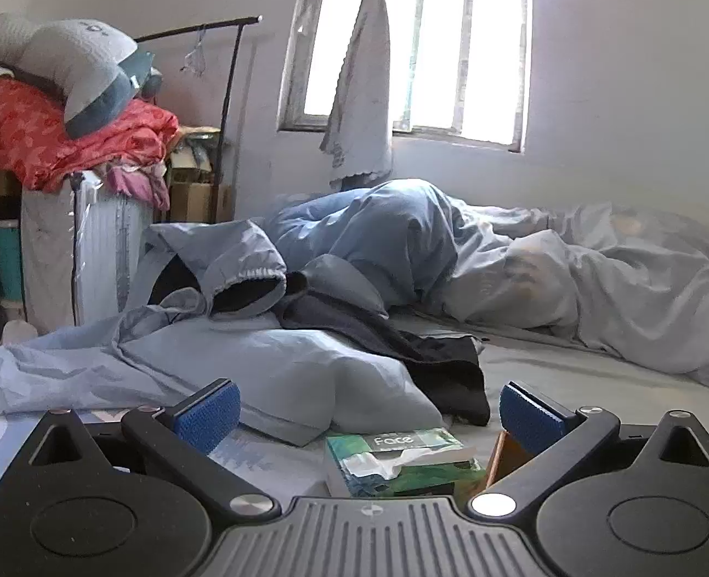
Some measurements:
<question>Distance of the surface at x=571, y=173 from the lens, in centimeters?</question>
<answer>About 119.8 cm from the camera.</answer>
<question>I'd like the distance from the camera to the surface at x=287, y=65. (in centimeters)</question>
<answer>Roughly 139.4 cm from the viewpoint.</answer>
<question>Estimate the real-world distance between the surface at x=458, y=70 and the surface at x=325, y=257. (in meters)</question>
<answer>They're about 0.995 m apart.</answer>
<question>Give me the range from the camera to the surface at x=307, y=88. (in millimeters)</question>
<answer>That's 1425 mm.</answer>
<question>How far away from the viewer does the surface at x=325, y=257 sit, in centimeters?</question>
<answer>I'd estimate 79.5 cm.</answer>
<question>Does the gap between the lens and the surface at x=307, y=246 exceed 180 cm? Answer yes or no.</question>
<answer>no</answer>
